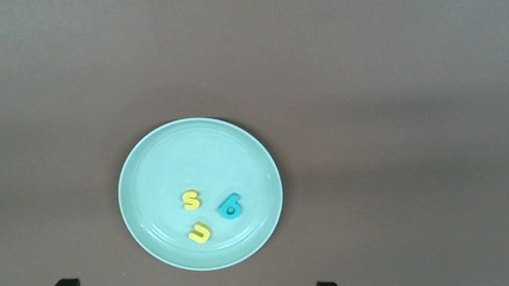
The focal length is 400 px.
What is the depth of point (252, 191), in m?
0.497
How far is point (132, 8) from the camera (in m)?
0.447
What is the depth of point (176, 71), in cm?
46.5
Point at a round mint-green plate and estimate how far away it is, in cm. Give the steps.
Position in the image: (208, 156)
Endpoints: (119, 194), (281, 194)
Size in pixels = 281 - 119 = 162 px
True size ≈ 19.7 cm
Depth = focal length × true size / size in pixels = 400 × 19.7 / 162 = 48.6 cm
